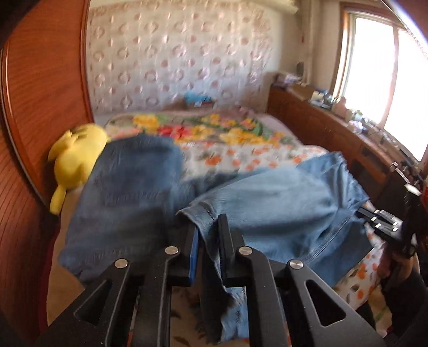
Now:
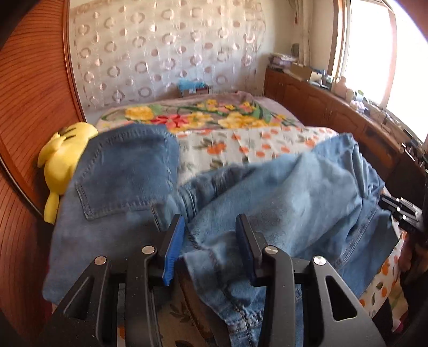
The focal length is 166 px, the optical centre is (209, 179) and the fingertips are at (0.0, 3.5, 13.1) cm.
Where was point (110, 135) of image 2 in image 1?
[126, 142]
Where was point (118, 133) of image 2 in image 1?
[134, 142]
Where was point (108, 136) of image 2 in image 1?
[125, 143]
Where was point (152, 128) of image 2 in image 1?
[161, 140]
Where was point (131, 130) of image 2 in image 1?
[144, 140]
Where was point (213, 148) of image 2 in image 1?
[210, 160]
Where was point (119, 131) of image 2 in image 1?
[134, 139]
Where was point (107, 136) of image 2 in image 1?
[124, 143]
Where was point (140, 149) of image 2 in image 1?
[151, 156]
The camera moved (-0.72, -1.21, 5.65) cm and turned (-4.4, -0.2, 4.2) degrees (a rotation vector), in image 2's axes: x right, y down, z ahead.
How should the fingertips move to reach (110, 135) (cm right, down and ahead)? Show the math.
In image 1: (126, 142)
Lens distortion: too large to triangulate
Depth by eye ≈ 21.3 cm
Right of the camera ≈ -15.2 cm
Down from the camera ≈ -6.8 cm
Offset = (right, down, depth) − fingertips = (-15.2, -6.8, 21.3) − (0.0, 3.5, 13.1) = (-15.2, -10.3, 8.2) cm
Between the fingers? no
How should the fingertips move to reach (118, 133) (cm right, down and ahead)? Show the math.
In image 1: (134, 142)
Lens distortion: too large to triangulate
Depth by eye ≈ 21.5 cm
Right of the camera ≈ -13.7 cm
Down from the camera ≈ -6.9 cm
Offset = (right, down, depth) − fingertips = (-13.7, -6.9, 21.5) − (0.0, 3.5, 13.1) = (-13.7, -10.4, 8.4) cm
Between the fingers? no
